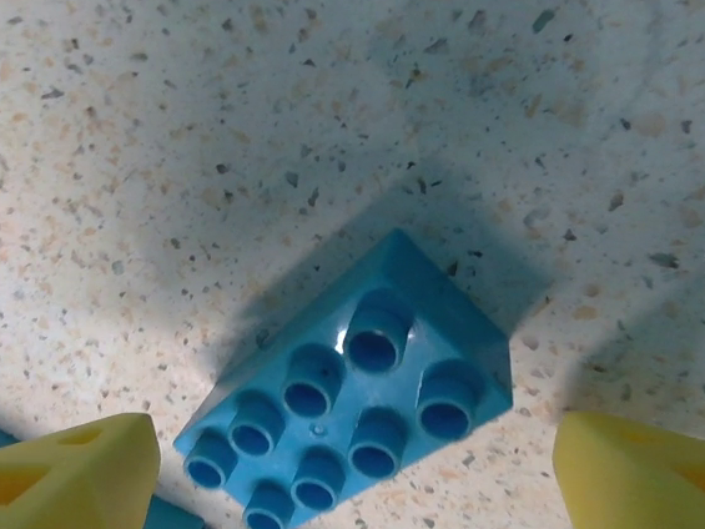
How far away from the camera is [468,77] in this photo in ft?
0.25

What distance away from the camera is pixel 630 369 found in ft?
0.30

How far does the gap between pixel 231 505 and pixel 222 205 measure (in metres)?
0.09

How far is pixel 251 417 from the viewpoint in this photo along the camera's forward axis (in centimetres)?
8.9

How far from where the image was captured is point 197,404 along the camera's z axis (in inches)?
4.86

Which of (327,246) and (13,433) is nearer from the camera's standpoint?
(327,246)

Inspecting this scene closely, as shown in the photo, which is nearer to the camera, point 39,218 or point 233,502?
point 39,218

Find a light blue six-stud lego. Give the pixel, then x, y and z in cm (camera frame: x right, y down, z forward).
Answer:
[352, 402], at (0.0, 2.4, 8.6)

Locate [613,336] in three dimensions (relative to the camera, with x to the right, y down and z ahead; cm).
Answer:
(4.7, 1.3, 8.9)

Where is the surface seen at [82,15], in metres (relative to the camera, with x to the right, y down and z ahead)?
(-0.049, -0.046, 0.087)

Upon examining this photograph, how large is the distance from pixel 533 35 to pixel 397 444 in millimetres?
69

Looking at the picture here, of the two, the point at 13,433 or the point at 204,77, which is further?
the point at 13,433

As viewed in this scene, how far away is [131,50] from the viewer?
8.8 centimetres

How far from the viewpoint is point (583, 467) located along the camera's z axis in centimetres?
8.4

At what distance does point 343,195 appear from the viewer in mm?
90

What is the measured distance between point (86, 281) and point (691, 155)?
124 mm

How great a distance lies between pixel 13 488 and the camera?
0.232 feet

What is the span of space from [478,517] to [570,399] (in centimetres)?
4.1
